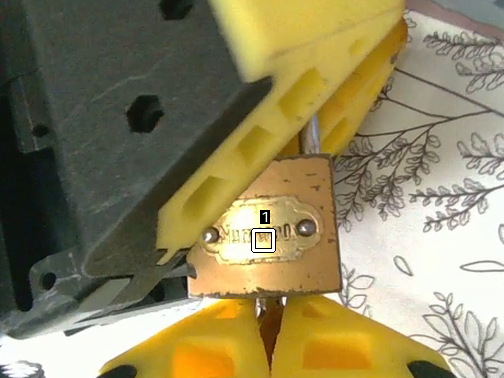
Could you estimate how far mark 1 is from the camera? Roughly 8.1 cm from the viewpoint.
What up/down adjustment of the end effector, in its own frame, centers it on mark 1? Around 2.2 cm up, I think.
